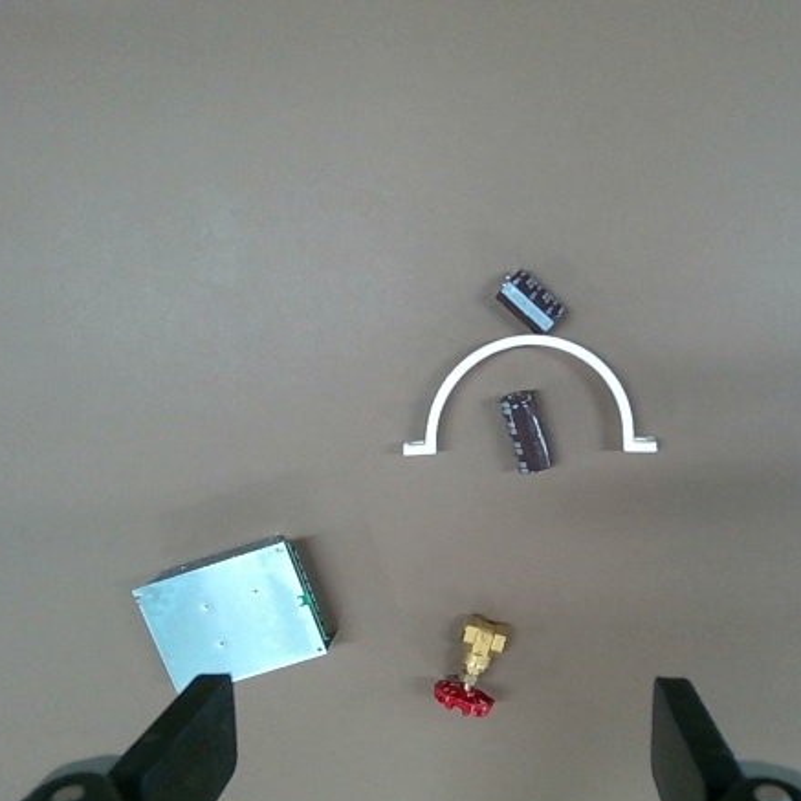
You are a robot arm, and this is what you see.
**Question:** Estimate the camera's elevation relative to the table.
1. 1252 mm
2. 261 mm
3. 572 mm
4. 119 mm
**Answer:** 3.

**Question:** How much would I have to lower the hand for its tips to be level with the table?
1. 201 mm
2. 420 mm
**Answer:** 2.

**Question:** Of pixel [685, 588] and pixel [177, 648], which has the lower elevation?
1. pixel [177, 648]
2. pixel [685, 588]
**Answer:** 2.

